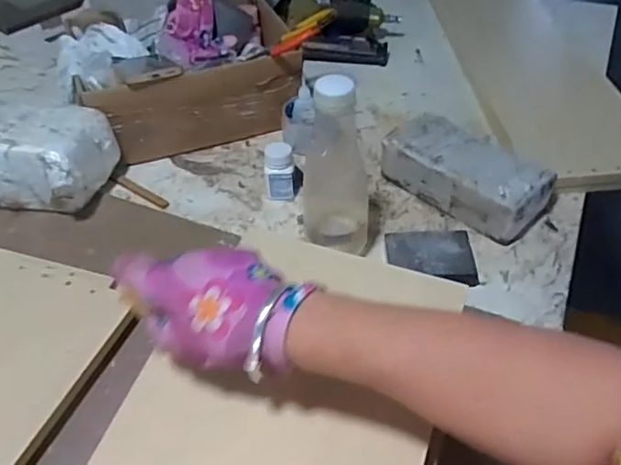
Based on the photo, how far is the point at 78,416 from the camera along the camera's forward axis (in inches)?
21.07

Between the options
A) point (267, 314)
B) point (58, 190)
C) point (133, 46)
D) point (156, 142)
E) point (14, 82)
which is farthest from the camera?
point (14, 82)

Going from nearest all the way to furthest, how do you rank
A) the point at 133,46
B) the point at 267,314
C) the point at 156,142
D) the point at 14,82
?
the point at 267,314 → the point at 156,142 → the point at 133,46 → the point at 14,82

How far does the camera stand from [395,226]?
0.731 metres

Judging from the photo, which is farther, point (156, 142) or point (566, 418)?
point (156, 142)

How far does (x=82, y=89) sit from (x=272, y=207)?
0.311 metres

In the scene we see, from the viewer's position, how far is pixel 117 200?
30.33 inches

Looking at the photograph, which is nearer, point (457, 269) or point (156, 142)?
point (457, 269)

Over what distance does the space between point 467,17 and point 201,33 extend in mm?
585

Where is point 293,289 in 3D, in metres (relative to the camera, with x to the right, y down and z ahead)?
(-0.011, 0.036, 0.352)

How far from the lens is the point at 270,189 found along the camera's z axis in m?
0.755

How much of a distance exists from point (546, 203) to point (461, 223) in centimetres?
12.3

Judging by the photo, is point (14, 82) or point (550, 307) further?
point (14, 82)

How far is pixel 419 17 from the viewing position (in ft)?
3.872

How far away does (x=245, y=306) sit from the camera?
1.129ft

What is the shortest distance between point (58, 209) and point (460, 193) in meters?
0.522

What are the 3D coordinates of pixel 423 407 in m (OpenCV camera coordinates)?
(0.064, 0.099, 0.315)

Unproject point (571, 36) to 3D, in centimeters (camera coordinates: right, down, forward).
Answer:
(52.7, -39.6, 112.9)

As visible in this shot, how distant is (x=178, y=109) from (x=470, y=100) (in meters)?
0.485

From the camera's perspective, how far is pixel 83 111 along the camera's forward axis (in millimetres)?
746

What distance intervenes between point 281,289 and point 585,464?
19.0 cm

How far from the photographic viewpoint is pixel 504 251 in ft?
2.260

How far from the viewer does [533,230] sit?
2.356ft
